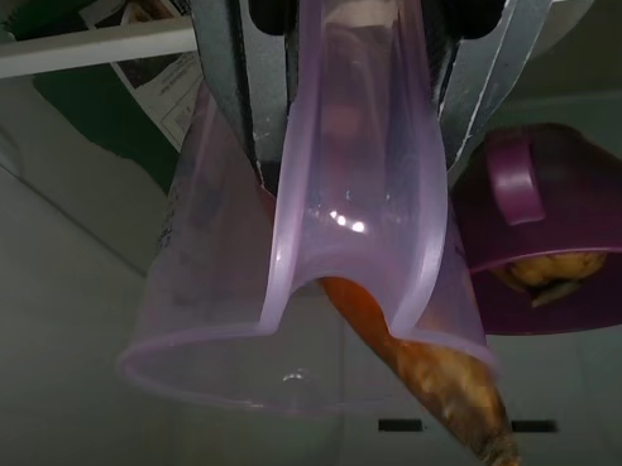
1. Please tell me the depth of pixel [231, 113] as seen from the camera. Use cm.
7.5 centimeters
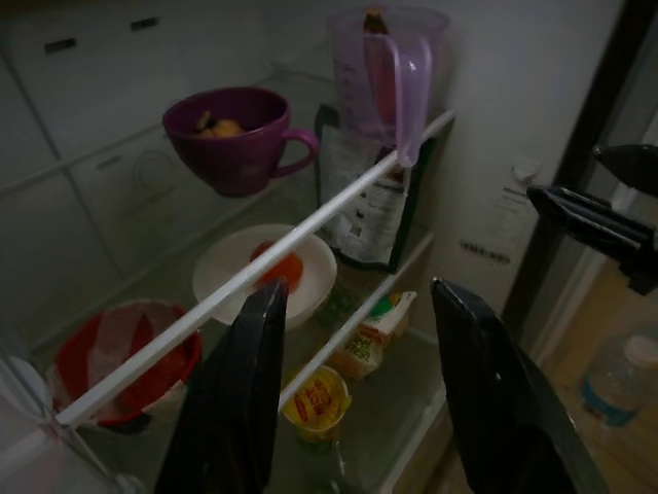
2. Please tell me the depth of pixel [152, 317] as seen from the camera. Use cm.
42.4 centimeters
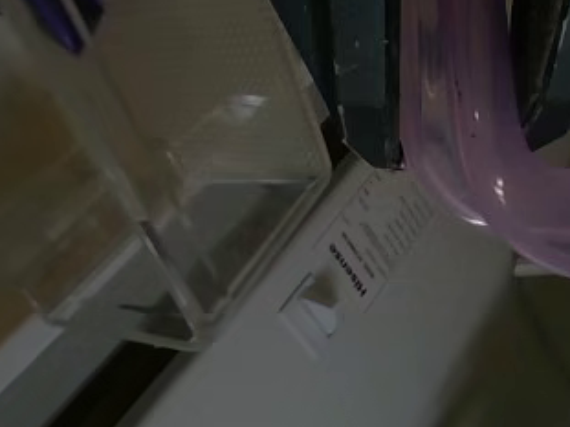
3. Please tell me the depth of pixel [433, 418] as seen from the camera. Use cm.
40.1 centimeters
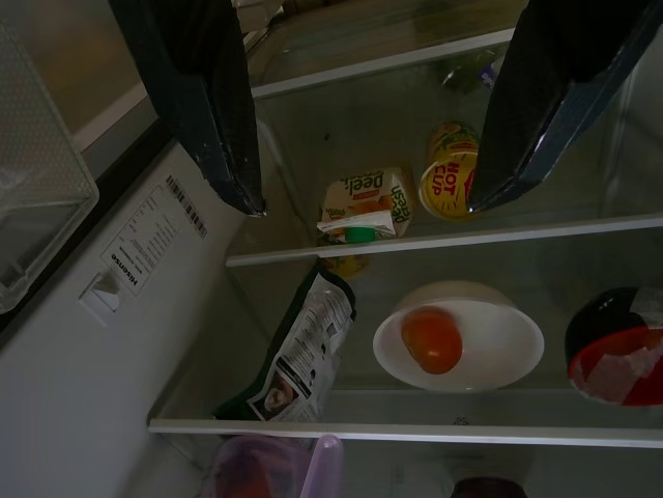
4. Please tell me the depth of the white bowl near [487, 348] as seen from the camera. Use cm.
43.8 centimeters
